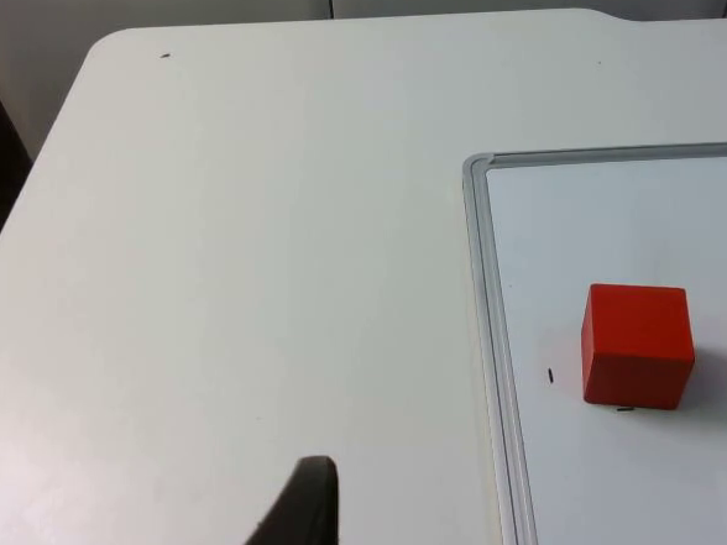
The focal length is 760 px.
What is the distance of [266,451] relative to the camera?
42.6 cm

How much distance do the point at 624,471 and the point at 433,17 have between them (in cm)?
49.4

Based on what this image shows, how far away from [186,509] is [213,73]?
428 millimetres

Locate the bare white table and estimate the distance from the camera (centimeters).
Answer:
[241, 266], 52.8 centimeters

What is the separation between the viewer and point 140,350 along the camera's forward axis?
0.483 meters

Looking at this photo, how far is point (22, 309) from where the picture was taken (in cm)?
51.4

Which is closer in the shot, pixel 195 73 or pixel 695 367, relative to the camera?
pixel 695 367

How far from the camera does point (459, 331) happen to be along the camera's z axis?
1.559 feet

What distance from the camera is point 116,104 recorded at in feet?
2.214

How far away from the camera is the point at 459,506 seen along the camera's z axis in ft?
1.300

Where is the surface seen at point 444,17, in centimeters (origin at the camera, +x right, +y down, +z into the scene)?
(7.8, -24.5, 74.0)

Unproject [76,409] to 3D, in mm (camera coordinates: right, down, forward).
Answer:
(-172, 82, 455)

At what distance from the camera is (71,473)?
42.6cm

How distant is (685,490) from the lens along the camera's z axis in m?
0.391

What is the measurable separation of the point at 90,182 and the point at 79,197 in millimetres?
18

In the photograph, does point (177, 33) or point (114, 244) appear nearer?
point (114, 244)

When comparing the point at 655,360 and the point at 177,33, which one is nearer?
the point at 655,360
